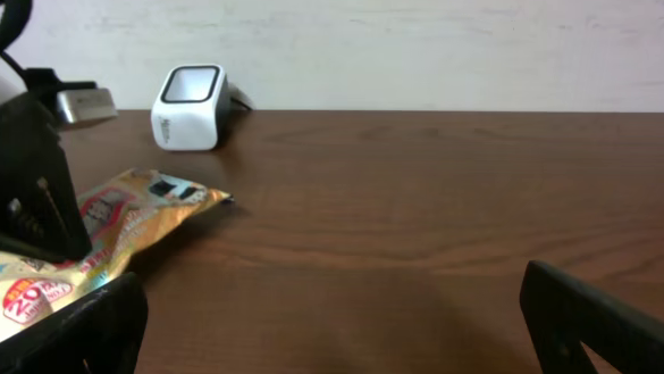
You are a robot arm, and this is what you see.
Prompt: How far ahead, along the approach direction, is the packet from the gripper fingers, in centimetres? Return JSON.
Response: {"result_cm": 12.9}

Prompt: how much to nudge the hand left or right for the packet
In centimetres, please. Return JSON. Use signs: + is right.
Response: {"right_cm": -22.0}

